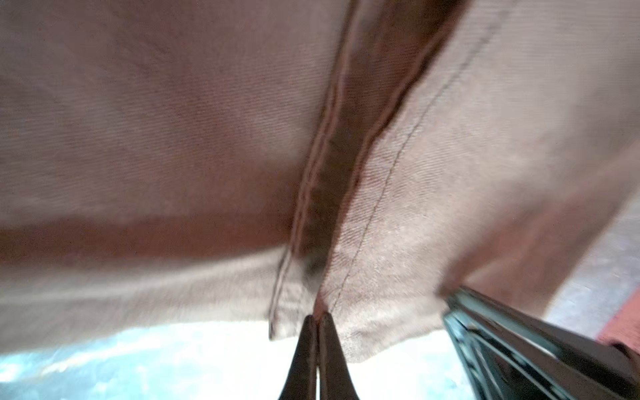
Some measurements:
The extra depth of the spot at pixel 246,384 over the spot at pixel 318,228 is 5 centimetres.
Measured from the camera, the spot at pixel 498,158 is 11 centimetres away.
In camera coordinates, the spot at pixel 186,148 has a depth of 9 centimetres.
Seen from the camera, the spot at pixel 220,145 lies at a depth of 10 centimetres.
The spot at pixel 232,64 sits 9 centimetres from the camera.
In this image, the depth of the spot at pixel 52,167 is roughly 8 centimetres.
From the spot at pixel 246,384 to the spot at pixel 186,148 it is 17 centimetres.
